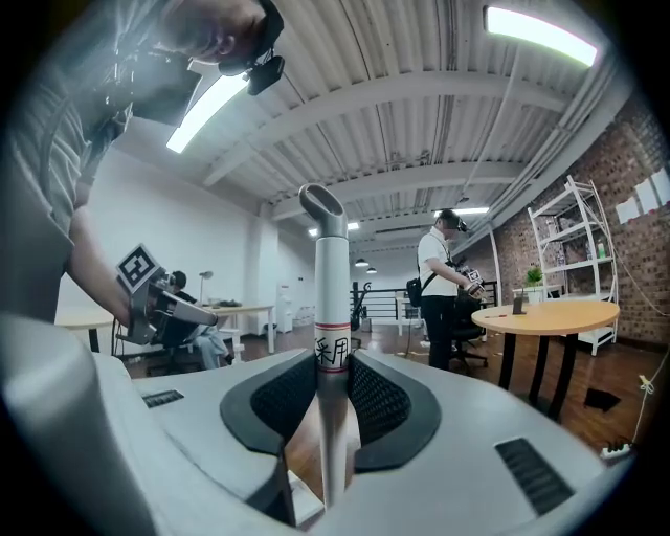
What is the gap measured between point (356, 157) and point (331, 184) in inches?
37.17

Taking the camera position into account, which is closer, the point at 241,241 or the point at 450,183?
the point at 450,183

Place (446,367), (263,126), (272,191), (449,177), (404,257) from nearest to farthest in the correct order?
(446,367) → (263,126) → (449,177) → (272,191) → (404,257)

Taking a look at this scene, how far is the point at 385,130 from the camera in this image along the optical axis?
192.7cm

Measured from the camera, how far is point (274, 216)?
3973mm

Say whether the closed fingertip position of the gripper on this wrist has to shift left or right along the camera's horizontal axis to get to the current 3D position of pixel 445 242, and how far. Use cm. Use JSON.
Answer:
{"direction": "right", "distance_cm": 103.9}

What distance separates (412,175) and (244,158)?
3.013m

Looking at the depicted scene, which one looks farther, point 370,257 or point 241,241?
point 370,257

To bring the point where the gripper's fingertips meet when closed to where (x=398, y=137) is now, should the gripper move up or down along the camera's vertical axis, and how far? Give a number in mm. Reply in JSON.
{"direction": "up", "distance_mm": 2116}

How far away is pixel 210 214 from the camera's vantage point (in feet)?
8.854

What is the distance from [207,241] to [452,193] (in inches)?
225.84

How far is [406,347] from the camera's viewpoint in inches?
103.07

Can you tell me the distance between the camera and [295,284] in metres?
5.071

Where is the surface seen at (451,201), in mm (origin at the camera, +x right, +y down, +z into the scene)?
(3275, -1807, 3666)

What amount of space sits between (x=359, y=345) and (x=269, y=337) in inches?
67.51

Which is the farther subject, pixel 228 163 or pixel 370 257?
pixel 370 257

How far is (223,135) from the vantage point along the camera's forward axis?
180.2 centimetres

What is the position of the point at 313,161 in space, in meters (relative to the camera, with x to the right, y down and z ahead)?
(-0.396, -1.974, 2.672)

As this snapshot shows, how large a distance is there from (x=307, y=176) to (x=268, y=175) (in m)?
0.828

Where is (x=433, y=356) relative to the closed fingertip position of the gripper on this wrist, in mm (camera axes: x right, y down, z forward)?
(900, 760, 1069)

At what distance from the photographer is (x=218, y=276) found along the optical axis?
2.855m

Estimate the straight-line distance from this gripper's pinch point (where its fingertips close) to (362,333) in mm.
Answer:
4065

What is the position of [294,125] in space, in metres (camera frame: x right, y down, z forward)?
(-0.513, -1.823, 1.617)

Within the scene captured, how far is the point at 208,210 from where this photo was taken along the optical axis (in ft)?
8.704

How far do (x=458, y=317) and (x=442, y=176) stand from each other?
2.529 metres

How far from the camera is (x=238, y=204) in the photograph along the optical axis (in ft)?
10.782

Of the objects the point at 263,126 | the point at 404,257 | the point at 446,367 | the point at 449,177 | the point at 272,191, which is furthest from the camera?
the point at 404,257
